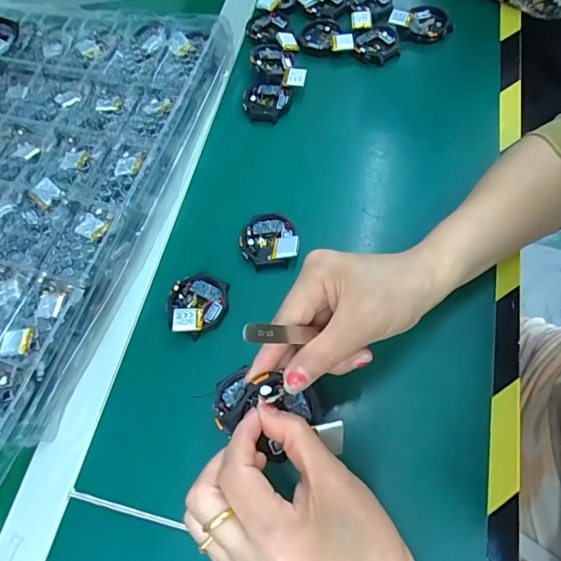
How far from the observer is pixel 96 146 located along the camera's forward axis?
393 millimetres

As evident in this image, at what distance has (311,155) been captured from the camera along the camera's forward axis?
40.6cm

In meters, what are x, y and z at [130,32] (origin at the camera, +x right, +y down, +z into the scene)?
(-0.162, -0.267, 0.445)

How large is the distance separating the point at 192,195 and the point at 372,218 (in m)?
0.175

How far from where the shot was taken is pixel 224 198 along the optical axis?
39.7cm

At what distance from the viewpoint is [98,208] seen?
0.359 metres

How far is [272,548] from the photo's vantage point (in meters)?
0.174

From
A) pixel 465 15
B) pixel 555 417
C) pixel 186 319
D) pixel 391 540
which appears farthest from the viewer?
pixel 465 15

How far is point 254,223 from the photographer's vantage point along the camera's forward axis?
0.370 meters

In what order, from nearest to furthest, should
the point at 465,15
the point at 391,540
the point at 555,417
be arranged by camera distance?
the point at 391,540 < the point at 555,417 < the point at 465,15

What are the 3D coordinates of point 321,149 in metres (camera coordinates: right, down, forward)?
(0.040, -0.130, 0.409)

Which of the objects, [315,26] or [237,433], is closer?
[237,433]

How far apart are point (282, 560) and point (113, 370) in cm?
21.6

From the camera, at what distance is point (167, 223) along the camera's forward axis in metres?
0.392

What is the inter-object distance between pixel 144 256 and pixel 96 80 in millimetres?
204

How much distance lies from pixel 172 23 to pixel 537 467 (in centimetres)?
56.6

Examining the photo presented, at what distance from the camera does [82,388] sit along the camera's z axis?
0.329m

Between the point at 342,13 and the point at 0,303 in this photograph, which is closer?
the point at 0,303

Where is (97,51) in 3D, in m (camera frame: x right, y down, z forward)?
(-0.195, -0.245, 0.440)

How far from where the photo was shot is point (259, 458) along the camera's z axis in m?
0.217

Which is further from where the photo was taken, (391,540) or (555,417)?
(555,417)

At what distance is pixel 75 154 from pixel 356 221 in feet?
0.901

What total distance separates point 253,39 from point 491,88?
262 millimetres
